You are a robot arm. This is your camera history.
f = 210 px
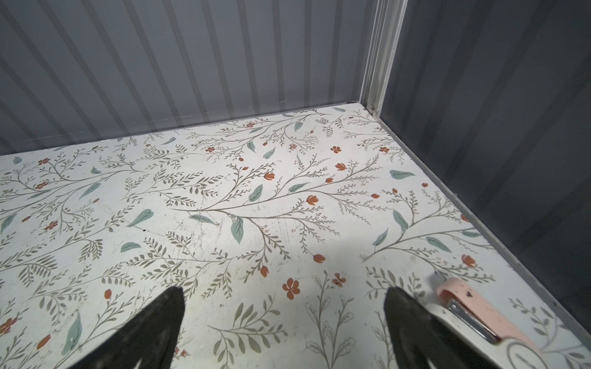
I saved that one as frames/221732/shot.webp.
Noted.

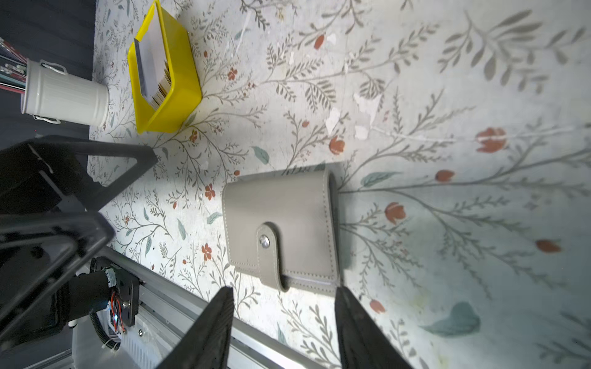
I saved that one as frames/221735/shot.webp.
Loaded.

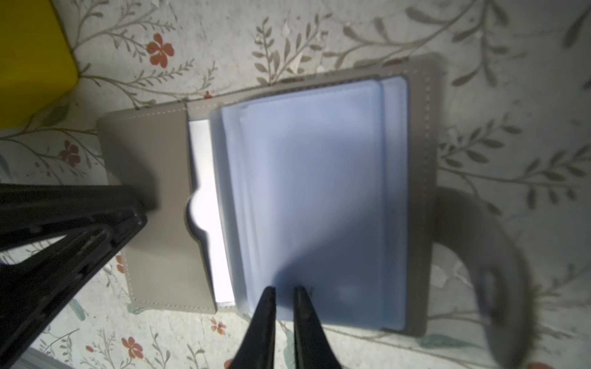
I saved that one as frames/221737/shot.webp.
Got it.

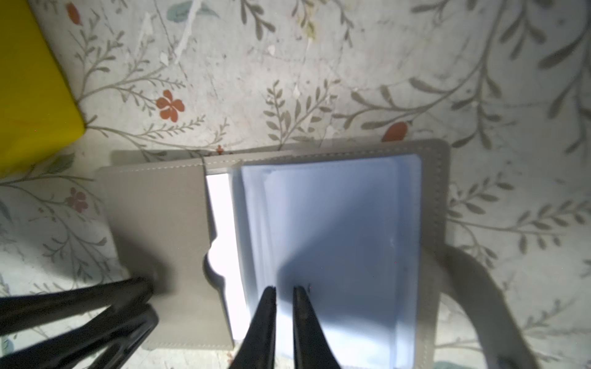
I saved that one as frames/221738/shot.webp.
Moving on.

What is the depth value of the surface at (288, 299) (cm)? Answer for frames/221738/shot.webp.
~10.3 cm
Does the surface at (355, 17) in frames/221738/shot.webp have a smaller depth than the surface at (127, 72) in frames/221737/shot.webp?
Yes
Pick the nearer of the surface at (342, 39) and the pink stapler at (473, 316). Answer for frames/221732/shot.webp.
The pink stapler at (473, 316)
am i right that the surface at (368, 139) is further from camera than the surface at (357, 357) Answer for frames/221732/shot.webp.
Yes
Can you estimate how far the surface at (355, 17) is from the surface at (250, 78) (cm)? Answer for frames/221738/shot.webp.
~4.6 cm
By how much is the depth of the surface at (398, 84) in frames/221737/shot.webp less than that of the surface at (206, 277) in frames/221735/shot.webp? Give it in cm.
15.9 cm
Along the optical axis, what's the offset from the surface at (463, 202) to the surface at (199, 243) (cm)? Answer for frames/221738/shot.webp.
~2.3 cm
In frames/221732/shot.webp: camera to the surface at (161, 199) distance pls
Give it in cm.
~28.6 cm
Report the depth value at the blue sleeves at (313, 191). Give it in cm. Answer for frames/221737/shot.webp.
~8.6 cm
